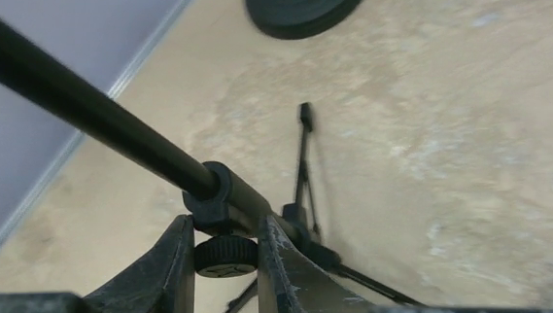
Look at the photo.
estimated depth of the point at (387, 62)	0.316 m
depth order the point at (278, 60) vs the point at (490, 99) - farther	the point at (278, 60)
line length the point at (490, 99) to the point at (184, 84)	0.240 m
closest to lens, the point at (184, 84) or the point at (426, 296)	the point at (426, 296)
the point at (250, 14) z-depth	0.366 m
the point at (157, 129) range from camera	0.368 m
